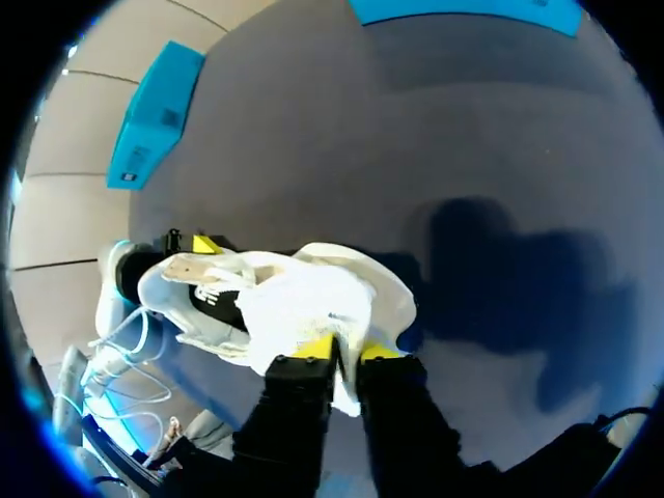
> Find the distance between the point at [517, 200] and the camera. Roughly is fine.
13 cm
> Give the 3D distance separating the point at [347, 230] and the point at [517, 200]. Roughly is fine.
15 cm
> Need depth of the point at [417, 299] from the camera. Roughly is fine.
17 cm
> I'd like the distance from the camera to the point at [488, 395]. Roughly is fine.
15 cm
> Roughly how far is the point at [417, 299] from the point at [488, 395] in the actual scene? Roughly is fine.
13 cm
